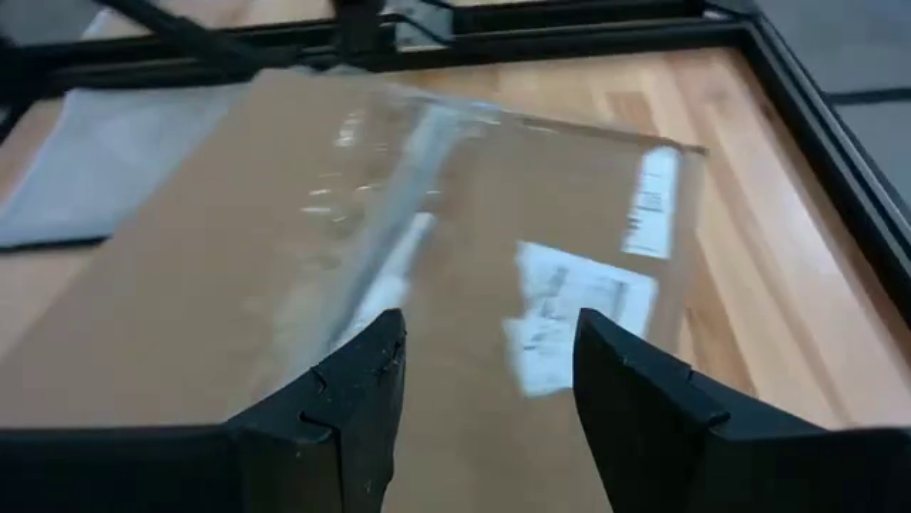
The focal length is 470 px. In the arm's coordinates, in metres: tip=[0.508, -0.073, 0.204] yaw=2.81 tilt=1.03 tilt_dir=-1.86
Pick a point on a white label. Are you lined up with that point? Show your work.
White label: at (649, 234)
Spot straight below the gripper: (490, 496)
Error right in the image ≈ 0.125 m
Error up in the image ≈ 0.171 m
Image right, in the arm's axes = (cos(yaw), sin(yaw)) = (cos(2.81), sin(2.81)) = (-0.946, 0.326)
Image up, in the arm's axes = (-sin(yaw), cos(yaw)) = (-0.326, -0.946)
Move = error right × image right + error up × image up = 0.125 × (-0.946, 0.326) + 0.171 × (-0.326, -0.946) = (-0.174, -0.121) m
New position = tip + move = (0.508, -0.073) + (-0.174, -0.121) = (0.334, -0.194) m
Distance to move = √((-0.174)² + (-0.121)²) = 0.212 m
Lined up (within 0.02 m)? 0.212 ≥ 0.02, so no
